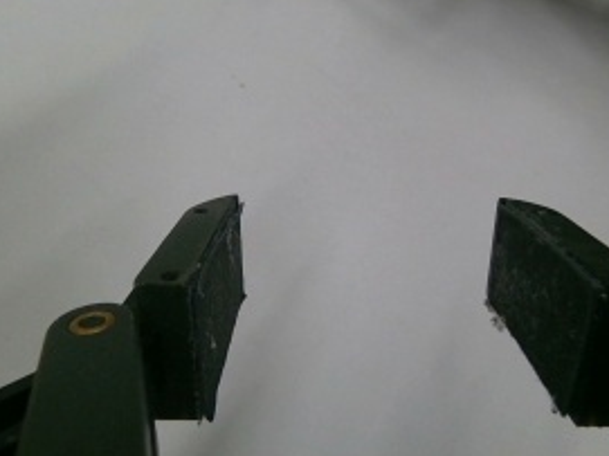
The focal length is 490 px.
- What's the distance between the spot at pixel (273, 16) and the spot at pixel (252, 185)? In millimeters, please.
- The distance from the spot at pixel (273, 16) to the spot at pixel (252, 185) is 96mm.
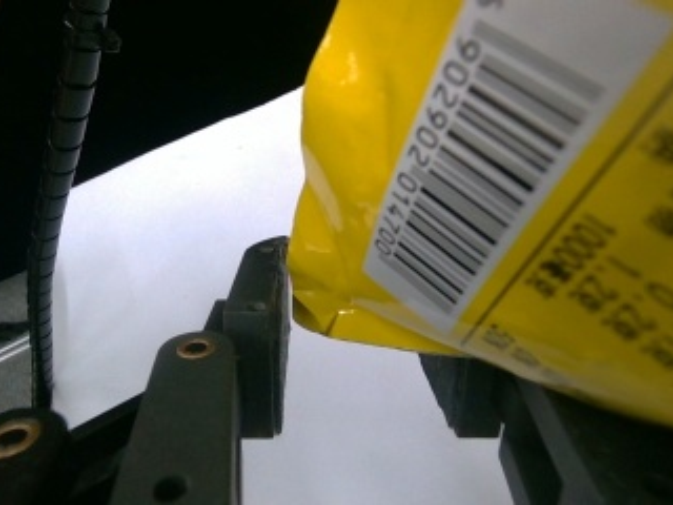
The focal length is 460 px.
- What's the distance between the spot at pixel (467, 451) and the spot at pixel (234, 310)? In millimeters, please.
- The distance from the spot at pixel (467, 451) to the spot at pixel (234, 310) is 159mm.
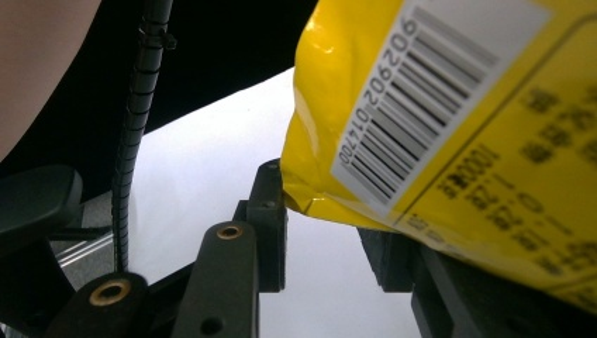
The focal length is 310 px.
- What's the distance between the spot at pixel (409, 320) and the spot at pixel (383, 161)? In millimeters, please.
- The distance from the spot at pixel (409, 320) to the spot at pixel (383, 161) is 171mm.
